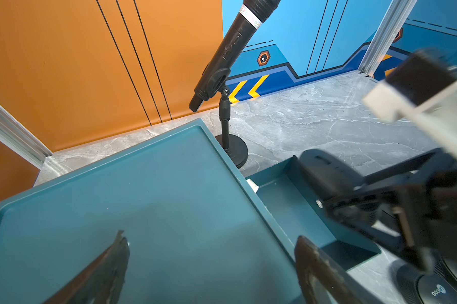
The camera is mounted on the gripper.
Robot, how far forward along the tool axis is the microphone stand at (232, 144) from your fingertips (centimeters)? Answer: The approach depth from the fingertips to the microphone stand at (232, 144) is about 34.9 centimeters.
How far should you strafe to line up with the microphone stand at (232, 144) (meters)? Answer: The side-to-side move that centers the gripper on the microphone stand at (232, 144) is 0.052 meters to the right.
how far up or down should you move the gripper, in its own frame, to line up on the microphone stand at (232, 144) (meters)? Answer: The up/down move of the end effector in its own frame that lines it up with the microphone stand at (232, 144) is 0.106 meters down.
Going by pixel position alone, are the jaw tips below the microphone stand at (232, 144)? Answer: Yes.
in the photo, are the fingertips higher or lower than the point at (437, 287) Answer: The fingertips are higher in the photo.
